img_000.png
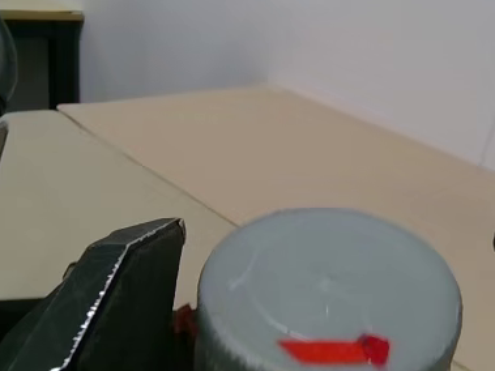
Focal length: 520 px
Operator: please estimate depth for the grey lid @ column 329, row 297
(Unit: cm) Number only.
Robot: 7.7
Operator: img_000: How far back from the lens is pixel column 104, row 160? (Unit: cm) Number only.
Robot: 54.5
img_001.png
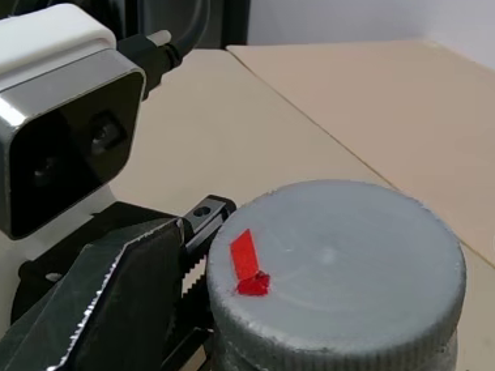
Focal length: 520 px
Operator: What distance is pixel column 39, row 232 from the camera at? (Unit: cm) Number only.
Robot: 15.0
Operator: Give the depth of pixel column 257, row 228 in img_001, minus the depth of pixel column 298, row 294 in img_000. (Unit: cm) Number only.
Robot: 2.5
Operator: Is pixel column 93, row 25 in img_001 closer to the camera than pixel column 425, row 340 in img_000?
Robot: No
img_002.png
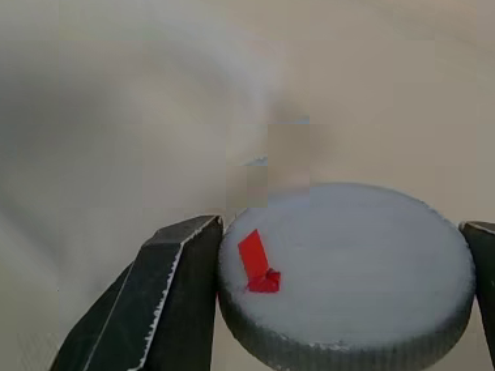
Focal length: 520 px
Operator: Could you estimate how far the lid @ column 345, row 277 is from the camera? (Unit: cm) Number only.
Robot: 8.4
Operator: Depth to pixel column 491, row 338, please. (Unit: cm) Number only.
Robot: 8.4
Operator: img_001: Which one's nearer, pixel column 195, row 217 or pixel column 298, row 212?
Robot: pixel column 298, row 212
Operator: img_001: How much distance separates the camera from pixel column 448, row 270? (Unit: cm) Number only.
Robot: 9.2
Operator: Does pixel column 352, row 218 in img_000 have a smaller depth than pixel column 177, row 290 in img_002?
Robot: No
